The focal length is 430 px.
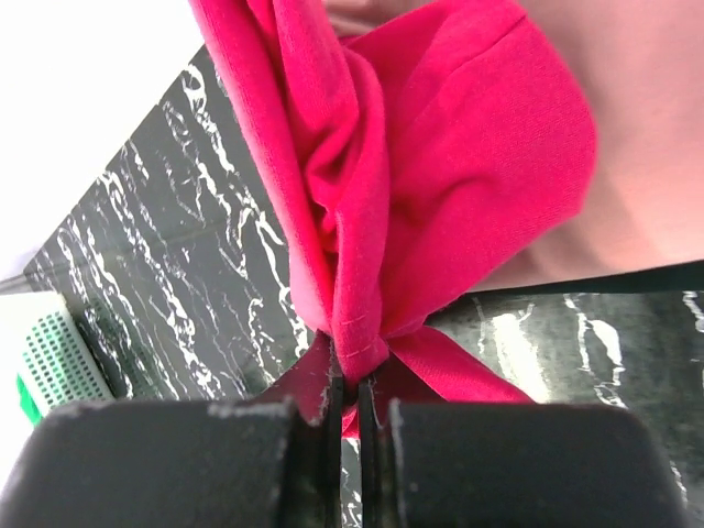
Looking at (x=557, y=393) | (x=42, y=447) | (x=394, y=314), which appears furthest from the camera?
(x=557, y=393)

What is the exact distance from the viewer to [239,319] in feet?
1.424

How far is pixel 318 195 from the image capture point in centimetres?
10.8

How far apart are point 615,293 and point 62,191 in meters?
0.575

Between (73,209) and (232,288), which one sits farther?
(73,209)

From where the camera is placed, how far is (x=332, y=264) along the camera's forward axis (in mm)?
110

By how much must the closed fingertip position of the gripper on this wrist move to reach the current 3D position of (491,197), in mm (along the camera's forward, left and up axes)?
(0, -49, 44)

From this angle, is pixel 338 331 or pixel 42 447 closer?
pixel 42 447

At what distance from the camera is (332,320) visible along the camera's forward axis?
0.106 meters

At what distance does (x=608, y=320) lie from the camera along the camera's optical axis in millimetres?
225

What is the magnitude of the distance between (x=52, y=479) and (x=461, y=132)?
14.3cm

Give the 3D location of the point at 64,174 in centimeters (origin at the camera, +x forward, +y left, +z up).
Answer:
(46.1, 31.6, 10.2)

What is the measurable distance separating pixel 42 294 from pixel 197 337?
1.359ft

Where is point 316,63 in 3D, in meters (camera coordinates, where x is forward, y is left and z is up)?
(0.104, 0.010, 0.050)

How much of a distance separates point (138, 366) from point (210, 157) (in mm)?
418

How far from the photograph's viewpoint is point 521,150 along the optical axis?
0.146m

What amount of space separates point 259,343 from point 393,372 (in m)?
0.352

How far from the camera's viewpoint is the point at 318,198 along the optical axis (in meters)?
0.108

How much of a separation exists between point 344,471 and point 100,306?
0.681m

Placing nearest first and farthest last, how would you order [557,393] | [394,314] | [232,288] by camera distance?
1. [394,314]
2. [557,393]
3. [232,288]

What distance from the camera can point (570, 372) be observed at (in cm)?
24.8

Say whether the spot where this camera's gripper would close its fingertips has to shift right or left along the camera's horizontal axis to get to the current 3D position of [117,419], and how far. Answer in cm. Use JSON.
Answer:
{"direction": "left", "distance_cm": 1.7}

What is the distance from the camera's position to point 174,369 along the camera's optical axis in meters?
0.571

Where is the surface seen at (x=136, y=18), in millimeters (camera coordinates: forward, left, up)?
(269, 139, 158)

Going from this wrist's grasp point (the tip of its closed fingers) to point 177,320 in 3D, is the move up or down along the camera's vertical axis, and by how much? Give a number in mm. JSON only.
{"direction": "down", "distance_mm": 43}

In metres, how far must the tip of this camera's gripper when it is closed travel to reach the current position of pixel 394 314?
0.017

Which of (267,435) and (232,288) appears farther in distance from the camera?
(232,288)
